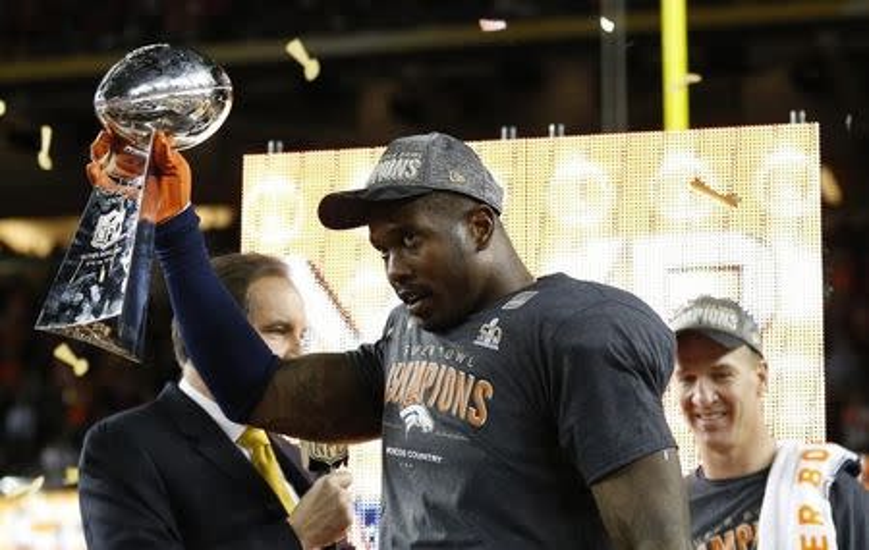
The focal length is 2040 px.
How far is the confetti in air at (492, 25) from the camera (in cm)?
433.6
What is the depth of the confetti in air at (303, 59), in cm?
456.8
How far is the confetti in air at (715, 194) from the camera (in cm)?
411.3
